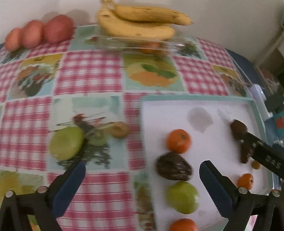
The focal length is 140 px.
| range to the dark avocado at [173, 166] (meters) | 0.160 |
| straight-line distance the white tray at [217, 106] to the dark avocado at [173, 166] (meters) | 0.172 |
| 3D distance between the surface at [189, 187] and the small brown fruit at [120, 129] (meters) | 0.118 |
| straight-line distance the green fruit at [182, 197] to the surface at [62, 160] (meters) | 0.169 |
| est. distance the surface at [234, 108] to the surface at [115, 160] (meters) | 0.277 |
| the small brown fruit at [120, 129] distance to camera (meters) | 0.181 |
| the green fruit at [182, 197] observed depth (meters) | 0.141 |
